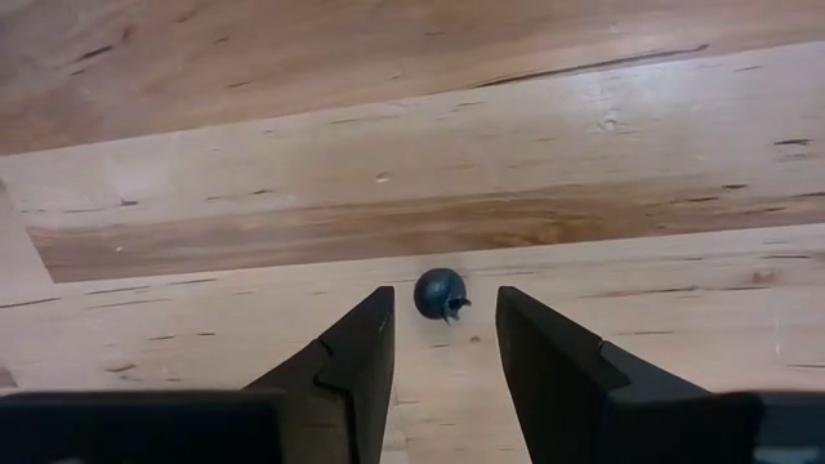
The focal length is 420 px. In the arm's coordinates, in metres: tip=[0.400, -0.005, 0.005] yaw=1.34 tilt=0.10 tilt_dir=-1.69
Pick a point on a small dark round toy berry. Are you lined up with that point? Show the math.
Small dark round toy berry: at (440, 295)
Going straight down, the gripper lands at: (454, 293)
Error right in the picture ≈ -0.004 m
Error up in the picture ≈ -0.001 m
Picture right, in the arm's axes = (cos(yaw), sin(yaw)) = (cos(1.34), sin(1.34)) = (0.229, 0.973)
Picture up, in the arm's axes = (-sin(yaw), cos(yaw)) = (-0.973, 0.229)
Move = error right × picture right + error up × picture up = -0.004 × (0.229, 0.973) + (-0.001) × (-0.973, 0.229) = (0.000, -0.004) m
Goal = tip + move = (0.400, -0.005) + (0.000, -0.004) = (0.400, -0.009) m
Distance to move = √(0.000² + (-0.004)²) = 0.004 m
Lined up (within 0.02 m)? 0.004 < 0.02, so yes
